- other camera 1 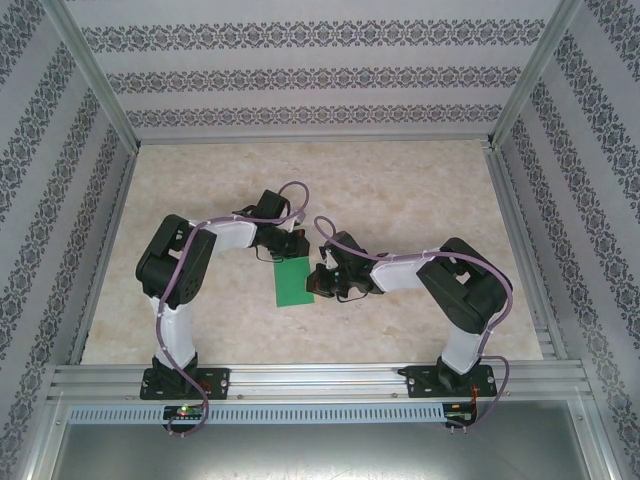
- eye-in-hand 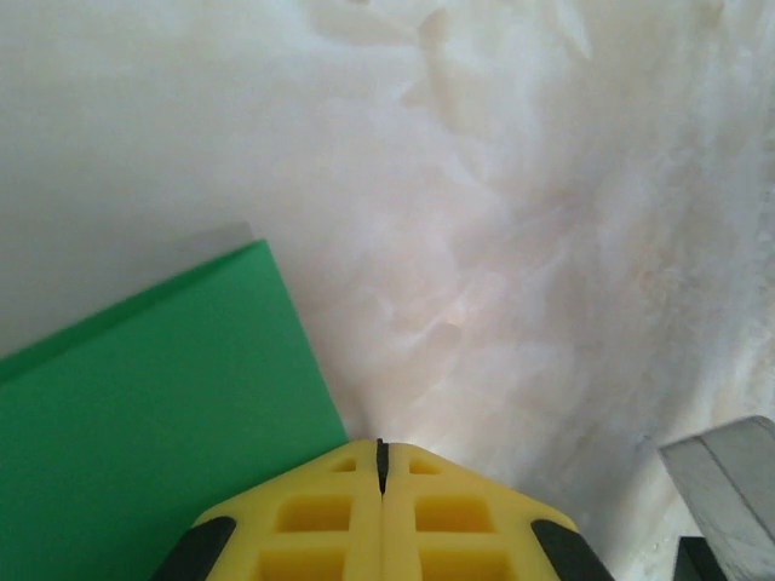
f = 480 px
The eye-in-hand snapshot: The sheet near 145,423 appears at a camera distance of 6.1 cm.
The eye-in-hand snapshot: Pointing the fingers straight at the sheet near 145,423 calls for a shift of 3.1 cm to the left and 3.0 cm up.
